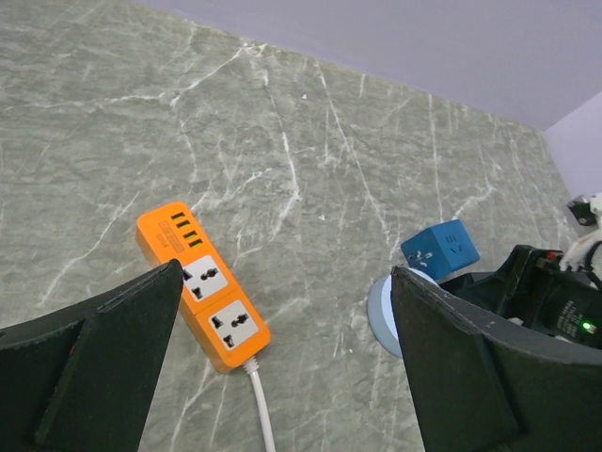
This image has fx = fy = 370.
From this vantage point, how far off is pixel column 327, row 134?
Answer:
523 millimeters
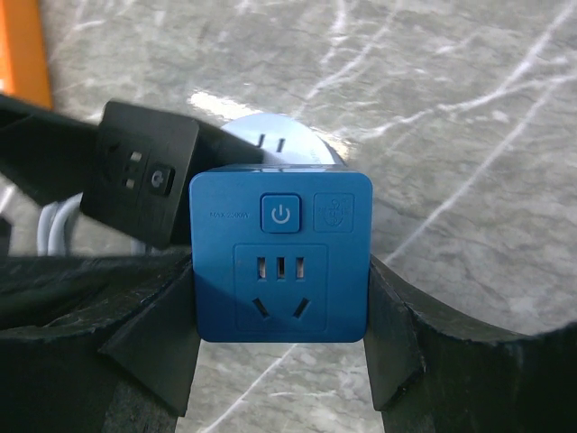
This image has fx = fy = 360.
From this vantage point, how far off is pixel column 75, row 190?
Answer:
204 millimeters
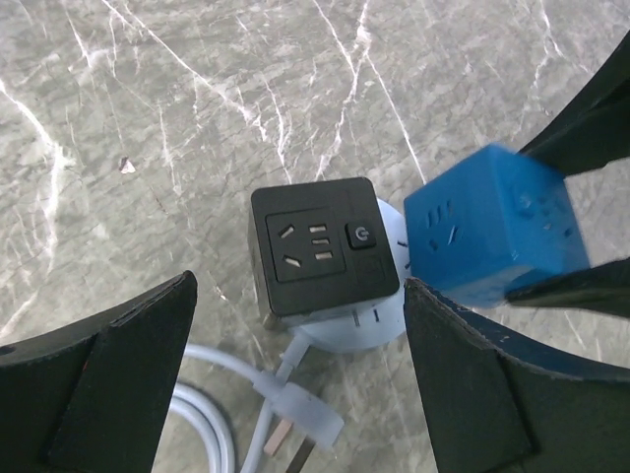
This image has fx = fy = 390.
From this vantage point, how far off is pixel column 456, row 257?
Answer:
173 millimeters
